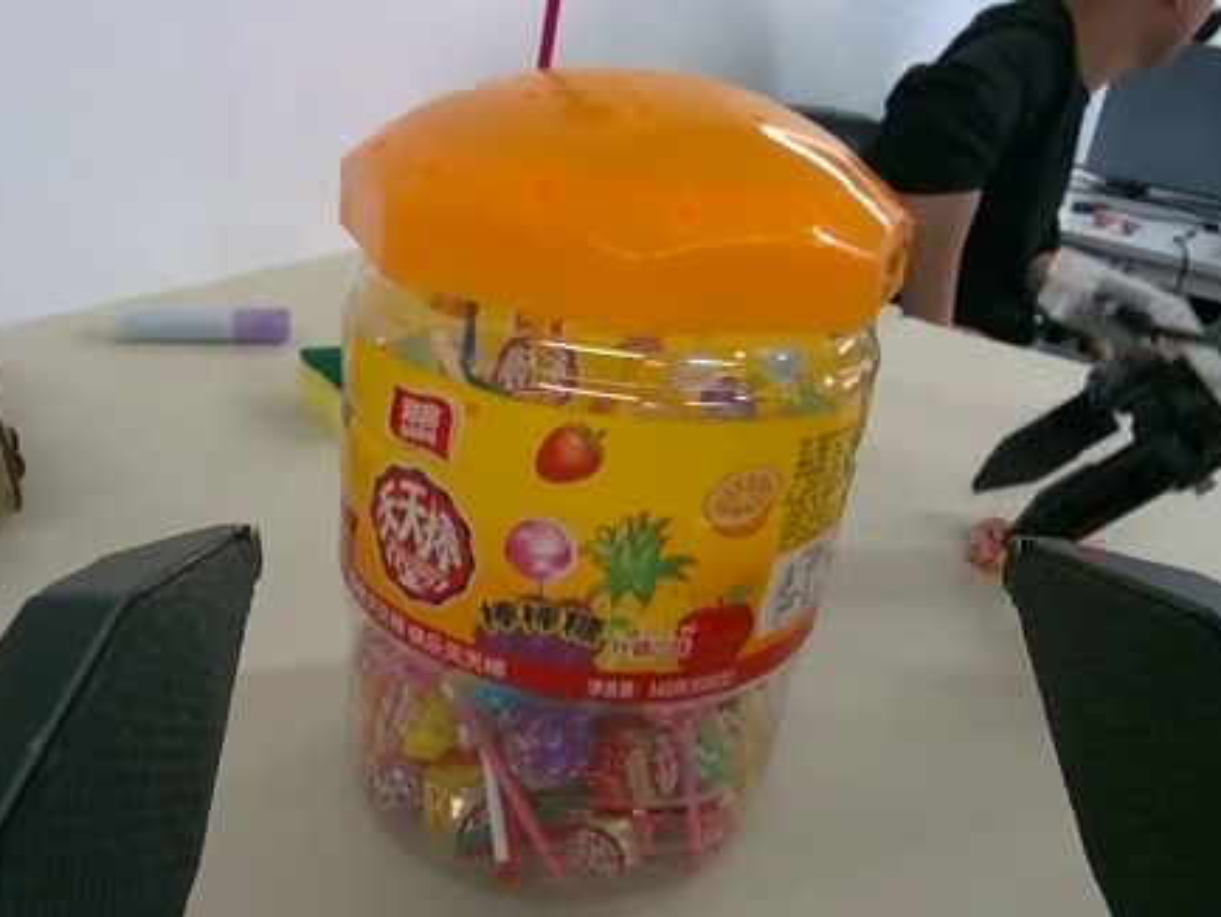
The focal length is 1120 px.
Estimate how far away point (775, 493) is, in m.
0.22
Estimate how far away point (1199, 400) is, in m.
0.40
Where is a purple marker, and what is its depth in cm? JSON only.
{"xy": [150, 324], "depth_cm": 59.9}
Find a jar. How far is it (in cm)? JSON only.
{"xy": [625, 285], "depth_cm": 19.4}
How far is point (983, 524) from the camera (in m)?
0.45
